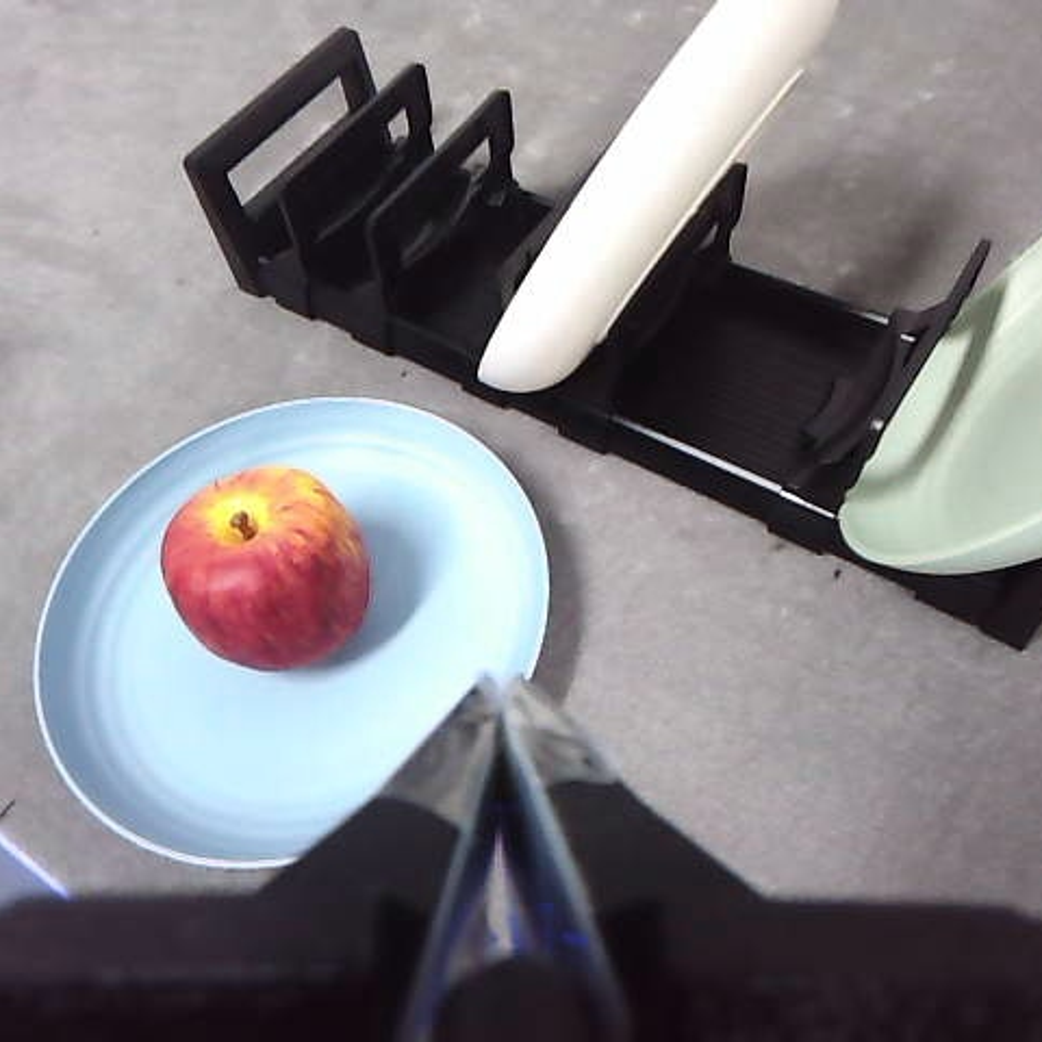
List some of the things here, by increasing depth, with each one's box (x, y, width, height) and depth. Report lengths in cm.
1. red apple: [161, 467, 208, 204], 32.2 cm
2. light blue plate: [35, 399, 514, 469], 36.0 cm

